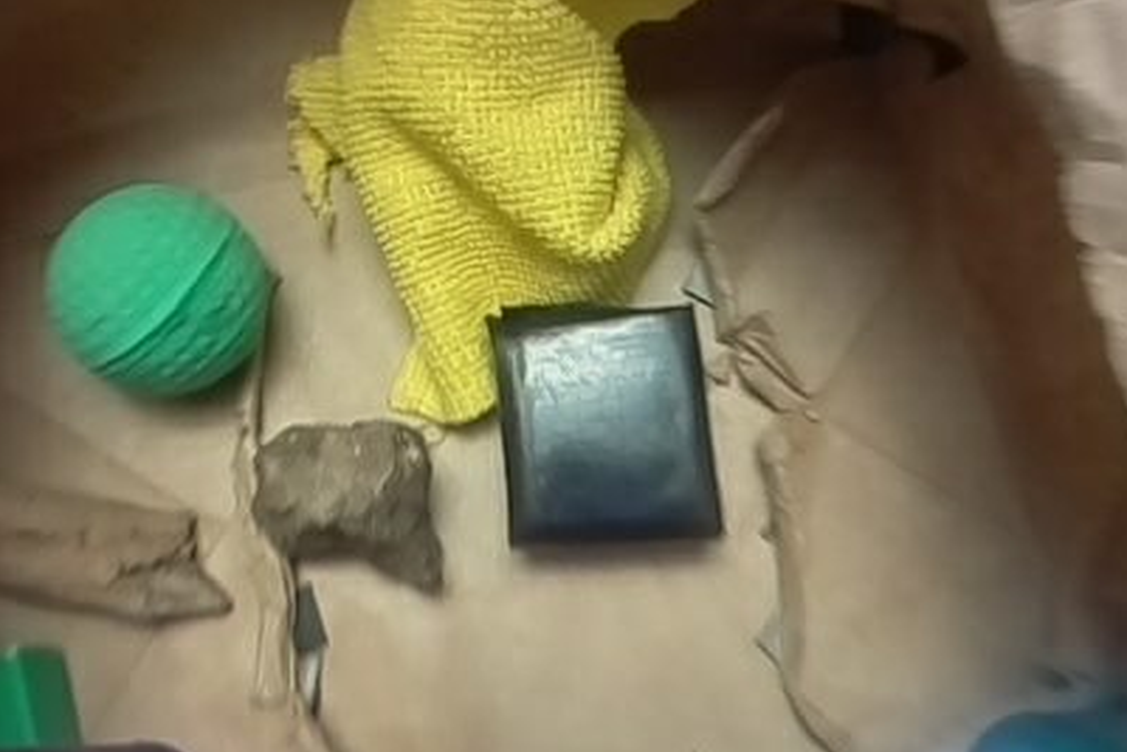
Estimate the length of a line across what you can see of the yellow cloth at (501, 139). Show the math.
True span ≈ 7.2 cm
Opposite edges: (340, 46), (660, 230)
Apparent span = √((660 - 340)² + (230 - 46)²) = 369 px
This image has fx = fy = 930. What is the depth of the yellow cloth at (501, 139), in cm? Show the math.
Distance = focal length × true span / apparent span = 930 × 7.2 / 369 = 18.1 cm
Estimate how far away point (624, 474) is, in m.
0.177
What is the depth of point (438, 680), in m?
0.193
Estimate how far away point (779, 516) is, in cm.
19.8
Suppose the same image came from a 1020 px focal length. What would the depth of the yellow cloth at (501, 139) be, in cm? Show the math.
Distance = focal length × true span / apparent span = 1020 × 7.2 / 369 = 19.9 cm
